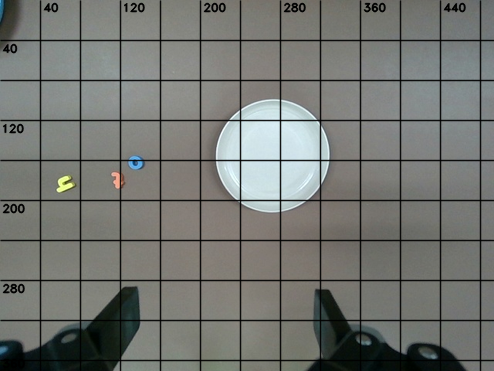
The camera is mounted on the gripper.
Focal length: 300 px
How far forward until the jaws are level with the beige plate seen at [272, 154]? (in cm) roughly 39 cm
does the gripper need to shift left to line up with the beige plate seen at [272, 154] no
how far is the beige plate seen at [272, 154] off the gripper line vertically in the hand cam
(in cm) 7 cm up
